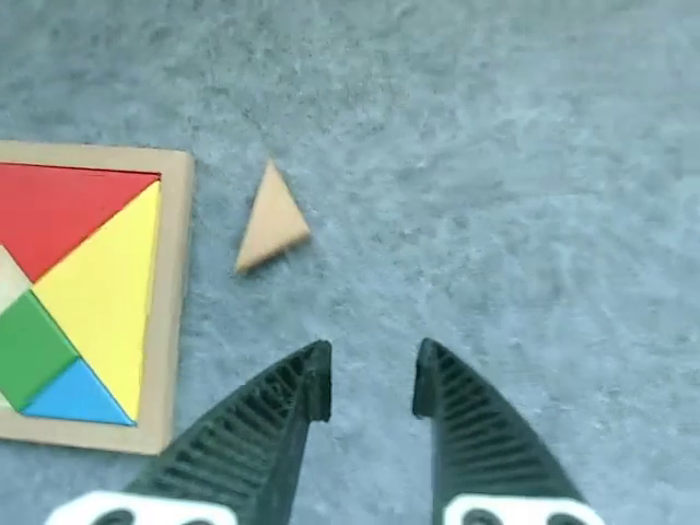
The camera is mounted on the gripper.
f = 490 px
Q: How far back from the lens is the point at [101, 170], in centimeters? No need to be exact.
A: I'd say 20 centimeters.
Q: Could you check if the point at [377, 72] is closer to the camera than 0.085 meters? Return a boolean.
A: False
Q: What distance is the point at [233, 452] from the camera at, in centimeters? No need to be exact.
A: Around 9 centimeters.
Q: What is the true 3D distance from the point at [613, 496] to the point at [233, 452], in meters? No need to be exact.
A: About 0.17 meters, straight-line.
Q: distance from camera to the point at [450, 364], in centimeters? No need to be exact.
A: Looks like 11 centimeters.
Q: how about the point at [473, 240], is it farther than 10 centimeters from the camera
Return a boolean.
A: True
